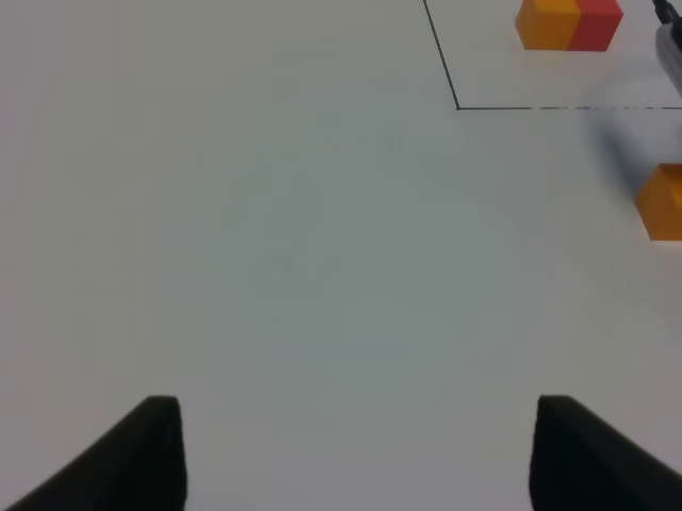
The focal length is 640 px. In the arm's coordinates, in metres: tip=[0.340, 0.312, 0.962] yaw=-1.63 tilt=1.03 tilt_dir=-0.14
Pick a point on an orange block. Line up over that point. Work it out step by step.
Orange block: at (546, 21)
Spot straight below the gripper: below the image
Offset right in the image ≈ 0.168 m
Offset up in the image ≈ 0.375 m
Image right, in the arm's axes = (cos(yaw), sin(yaw)) = (cos(-1.63), sin(-1.63)) = (-0.059, -0.998)
Image up, in the arm's axes = (-sin(yaw), cos(yaw)) = (0.998, -0.059)
Move = offset right × image right + offset up × image up = 0.168 × (-0.059, -0.998) + 0.375 × (0.998, -0.059) = (0.364, -0.190) m
Target = tip + move = (0.340, 0.312) + (0.364, -0.190) = (0.704, 0.122) m
Length of the move = √(0.364² + (-0.190)²) = 0.411 m
Lined up to begin with (within 0.02 m)? 0.411 ≥ 0.02, so no
